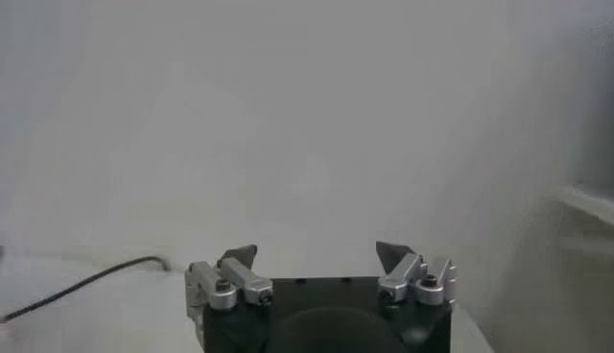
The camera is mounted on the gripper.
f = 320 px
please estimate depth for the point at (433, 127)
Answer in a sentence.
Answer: The point at (433, 127) lies at roughly 48.7 centimeters from the camera.
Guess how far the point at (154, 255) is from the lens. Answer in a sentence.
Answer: The point at (154, 255) sits 54.1 centimeters from the camera.
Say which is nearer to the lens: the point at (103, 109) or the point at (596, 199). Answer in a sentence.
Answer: Of the point at (596, 199) and the point at (103, 109), the one nearer the lens is the point at (596, 199).
